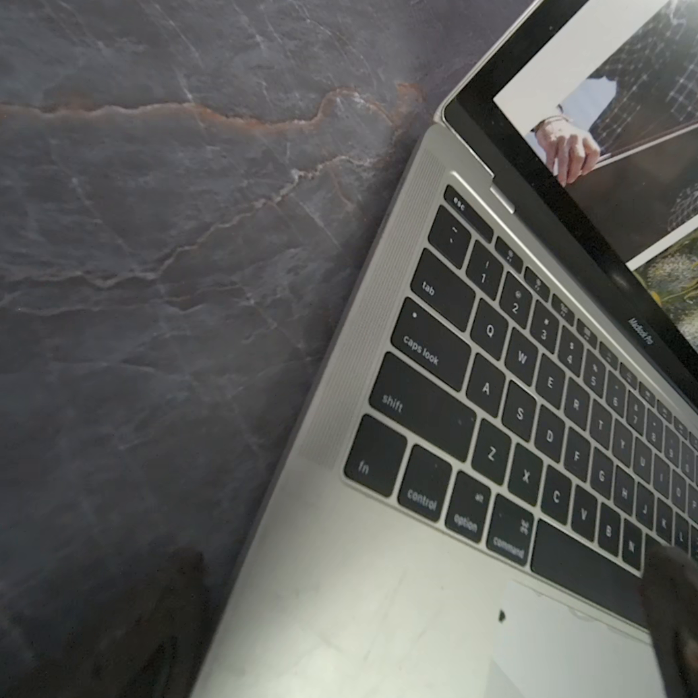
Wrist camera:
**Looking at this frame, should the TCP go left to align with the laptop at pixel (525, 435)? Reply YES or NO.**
NO

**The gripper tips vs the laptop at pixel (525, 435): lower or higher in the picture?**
lower

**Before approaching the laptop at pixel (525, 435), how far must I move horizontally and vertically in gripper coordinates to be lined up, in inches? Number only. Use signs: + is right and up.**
[1.6, -0.9]

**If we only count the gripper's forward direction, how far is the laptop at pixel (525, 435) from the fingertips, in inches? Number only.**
2.7

